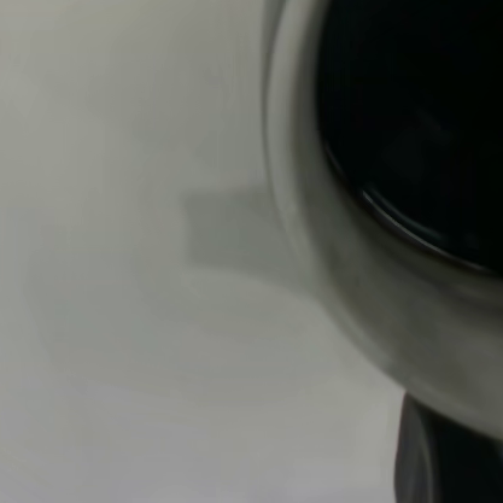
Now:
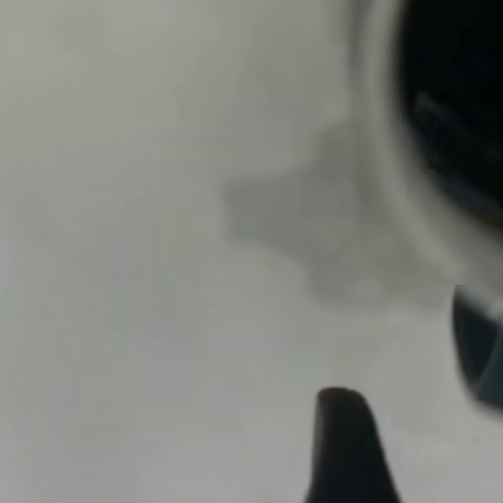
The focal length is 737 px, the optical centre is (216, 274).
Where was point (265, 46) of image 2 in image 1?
[188, 24]
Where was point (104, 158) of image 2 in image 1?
[27, 169]
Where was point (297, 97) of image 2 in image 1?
[230, 79]
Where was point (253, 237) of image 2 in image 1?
[203, 241]
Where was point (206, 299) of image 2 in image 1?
[161, 314]
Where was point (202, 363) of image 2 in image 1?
[165, 384]
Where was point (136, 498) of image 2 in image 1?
out of view
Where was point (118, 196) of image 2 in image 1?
[49, 209]
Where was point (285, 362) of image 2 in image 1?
[255, 375]
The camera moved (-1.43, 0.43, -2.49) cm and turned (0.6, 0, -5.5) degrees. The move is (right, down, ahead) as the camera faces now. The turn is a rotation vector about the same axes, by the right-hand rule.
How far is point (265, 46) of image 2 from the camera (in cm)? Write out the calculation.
In image 1: (188, 24)
Lens distortion: small
Corrected for the turn = (188, 24) rotated by (-0.6, 0, 5.5) degrees = (212, 31)
Shift in x = 212 - 265 = -53 px
Pixels from centre = 212 - 216 = -4 px
Depth = (focal length * move right - pixels from centre * move ahead) / shift = (737 * (-1.43) - (-4) * (-2.49)) / (-53) = (-1053.91 - 9.96) / (-53) = -1063.87 / (-53) = 20.1 cm
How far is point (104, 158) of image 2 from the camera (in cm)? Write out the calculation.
In image 1: (27, 169)
Lens distortion: small
Corrected for the turn = (27, 169) rotated by (-0.6, 0, 5.5) degrees = (38, 159)
Shift in x = 38 - 104 = -66 px
Pixels from centre = 38 - 216 = -178 px
Depth = (focal length * move right - pixels from centre * move ahead) / shift = (737 * (-1.43) - (-178) * (-2.49)) / (-66) = (-1053.91 - 443.22) / (-66) = -1497.13 / (-66) = 22.7 cm
